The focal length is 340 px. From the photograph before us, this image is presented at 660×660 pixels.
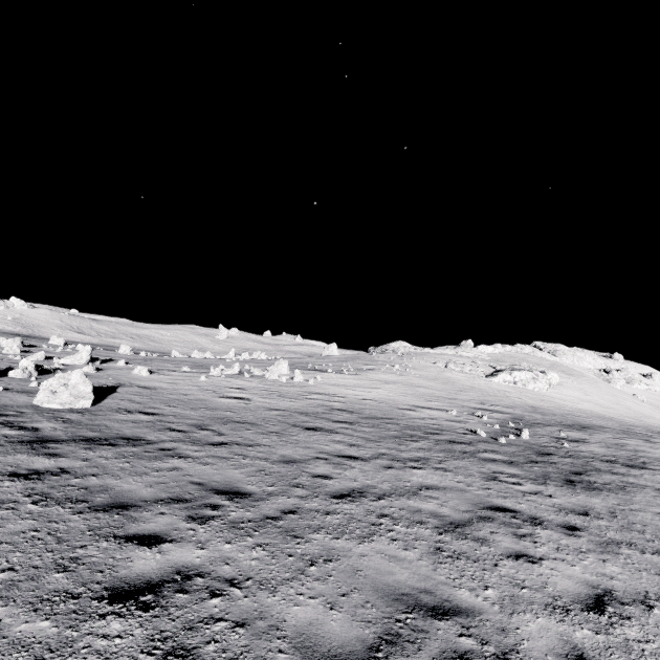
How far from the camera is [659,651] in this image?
3.85 meters

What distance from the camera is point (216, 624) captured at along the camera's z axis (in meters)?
3.33

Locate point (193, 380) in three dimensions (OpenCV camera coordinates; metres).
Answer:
(-8.62, 3.31, 21.08)

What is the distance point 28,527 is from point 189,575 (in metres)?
2.43

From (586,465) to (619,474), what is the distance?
93 cm

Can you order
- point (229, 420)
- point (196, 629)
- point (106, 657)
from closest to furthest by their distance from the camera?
point (106, 657) → point (196, 629) → point (229, 420)

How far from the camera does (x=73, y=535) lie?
14.5 feet

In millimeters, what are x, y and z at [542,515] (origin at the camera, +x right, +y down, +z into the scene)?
(4638, 4101, 7350)

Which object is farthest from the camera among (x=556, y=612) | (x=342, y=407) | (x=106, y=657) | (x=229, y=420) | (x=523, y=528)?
(x=342, y=407)

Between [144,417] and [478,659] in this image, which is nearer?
[478,659]

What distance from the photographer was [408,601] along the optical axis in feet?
13.4

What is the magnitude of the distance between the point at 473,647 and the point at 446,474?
6.18m

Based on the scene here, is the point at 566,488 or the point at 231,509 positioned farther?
the point at 566,488

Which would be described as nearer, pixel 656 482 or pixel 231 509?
pixel 231 509

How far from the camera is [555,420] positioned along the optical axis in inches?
943

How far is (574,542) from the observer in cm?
631

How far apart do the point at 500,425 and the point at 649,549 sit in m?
12.4

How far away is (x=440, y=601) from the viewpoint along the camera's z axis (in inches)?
164

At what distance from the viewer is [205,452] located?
8.56 m

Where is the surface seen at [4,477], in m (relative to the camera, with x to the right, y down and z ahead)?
(-5.64, 2.58, 5.77)

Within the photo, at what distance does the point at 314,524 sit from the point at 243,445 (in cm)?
444

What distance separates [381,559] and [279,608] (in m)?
1.81

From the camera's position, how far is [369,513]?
248 inches
